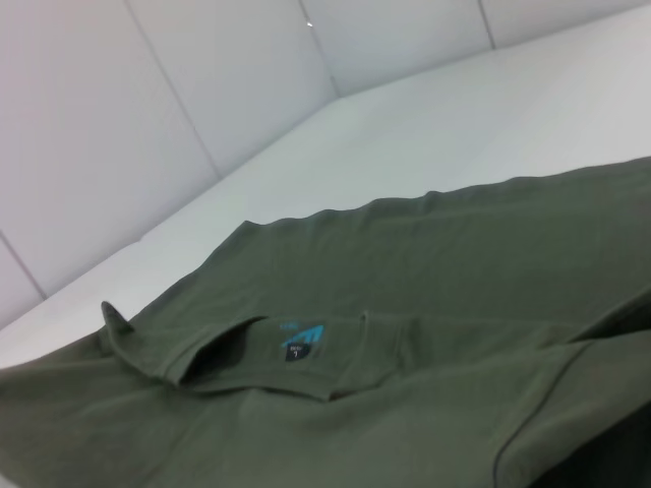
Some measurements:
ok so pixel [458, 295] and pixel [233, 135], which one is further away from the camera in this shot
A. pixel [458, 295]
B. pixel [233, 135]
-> B
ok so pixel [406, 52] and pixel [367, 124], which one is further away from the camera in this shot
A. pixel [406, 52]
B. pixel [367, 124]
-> A
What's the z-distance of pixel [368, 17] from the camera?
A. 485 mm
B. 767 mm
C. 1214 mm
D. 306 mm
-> C
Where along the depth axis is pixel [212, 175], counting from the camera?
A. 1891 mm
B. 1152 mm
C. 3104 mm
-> B
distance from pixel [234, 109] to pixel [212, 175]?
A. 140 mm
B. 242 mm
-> A
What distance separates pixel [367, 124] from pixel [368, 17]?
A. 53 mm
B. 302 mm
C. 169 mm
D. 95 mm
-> B
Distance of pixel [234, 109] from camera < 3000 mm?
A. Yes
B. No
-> A
